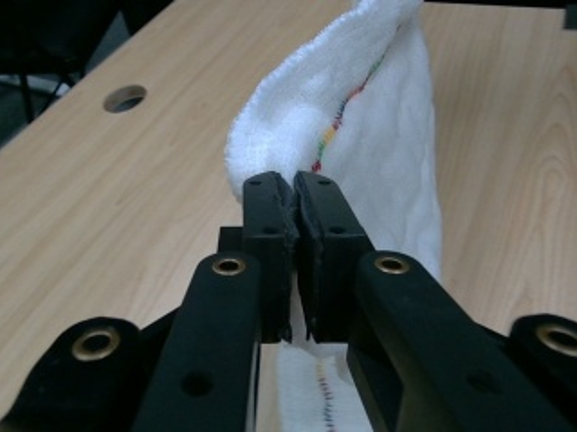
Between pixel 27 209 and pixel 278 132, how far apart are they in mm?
299

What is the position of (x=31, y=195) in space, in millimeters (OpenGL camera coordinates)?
(-234, 19, -339)

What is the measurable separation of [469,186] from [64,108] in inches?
16.27

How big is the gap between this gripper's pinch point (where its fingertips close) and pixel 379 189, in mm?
77

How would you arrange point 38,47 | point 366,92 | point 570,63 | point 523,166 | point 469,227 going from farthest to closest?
point 38,47, point 570,63, point 523,166, point 469,227, point 366,92

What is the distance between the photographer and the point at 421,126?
19.7 cm

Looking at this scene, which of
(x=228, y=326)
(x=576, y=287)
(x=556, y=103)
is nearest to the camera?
(x=228, y=326)

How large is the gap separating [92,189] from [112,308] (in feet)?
0.412

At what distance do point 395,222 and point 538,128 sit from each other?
20.3cm

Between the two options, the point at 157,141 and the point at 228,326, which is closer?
the point at 228,326

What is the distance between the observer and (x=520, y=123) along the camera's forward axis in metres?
0.322

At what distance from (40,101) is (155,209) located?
5.060 ft

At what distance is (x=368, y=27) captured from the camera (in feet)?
0.483

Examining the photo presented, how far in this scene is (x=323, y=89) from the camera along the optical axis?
0.143 metres

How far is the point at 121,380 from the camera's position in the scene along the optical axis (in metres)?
0.053

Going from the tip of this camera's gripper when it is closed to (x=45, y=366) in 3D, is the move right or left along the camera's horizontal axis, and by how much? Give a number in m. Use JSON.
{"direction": "left", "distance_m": 0.036}

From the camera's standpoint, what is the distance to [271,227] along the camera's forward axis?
0.291 feet

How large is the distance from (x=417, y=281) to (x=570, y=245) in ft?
0.769

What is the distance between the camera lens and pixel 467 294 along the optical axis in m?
0.241

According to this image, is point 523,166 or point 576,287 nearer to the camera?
point 576,287

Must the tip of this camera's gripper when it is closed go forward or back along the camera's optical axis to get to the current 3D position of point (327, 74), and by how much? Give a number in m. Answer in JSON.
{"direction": "forward", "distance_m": 0.030}

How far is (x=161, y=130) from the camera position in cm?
37.3

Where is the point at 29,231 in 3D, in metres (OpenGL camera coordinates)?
(-0.218, -0.013, -0.312)

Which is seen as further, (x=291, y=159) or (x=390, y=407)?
(x=291, y=159)

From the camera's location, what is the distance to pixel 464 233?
10.48 inches

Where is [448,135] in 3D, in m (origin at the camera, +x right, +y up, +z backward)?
(0.127, 0.064, -0.323)

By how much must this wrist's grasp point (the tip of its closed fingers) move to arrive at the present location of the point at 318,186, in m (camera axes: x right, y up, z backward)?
(0.007, 0.010, 0.002)
